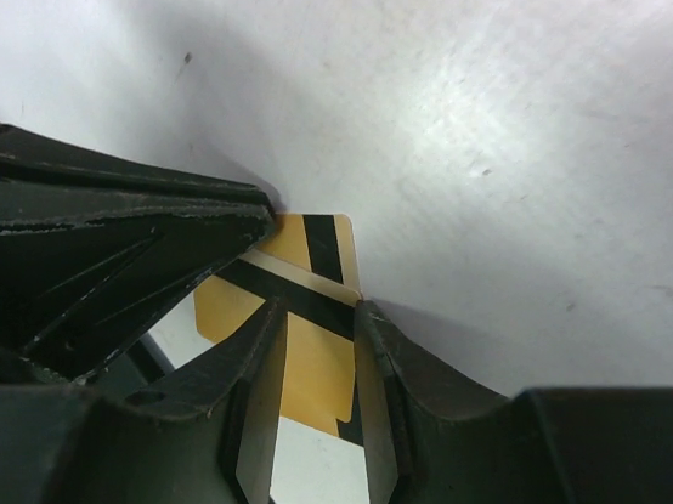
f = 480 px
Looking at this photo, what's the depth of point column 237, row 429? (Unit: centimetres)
approximately 7.0 centimetres
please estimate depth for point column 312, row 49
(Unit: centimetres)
approximately 13.3 centimetres
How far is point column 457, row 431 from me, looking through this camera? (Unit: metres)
approximately 0.043 metres
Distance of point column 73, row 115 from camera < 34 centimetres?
yes
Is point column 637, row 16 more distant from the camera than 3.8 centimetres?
yes
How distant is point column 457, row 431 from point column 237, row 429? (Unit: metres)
approximately 0.038 metres
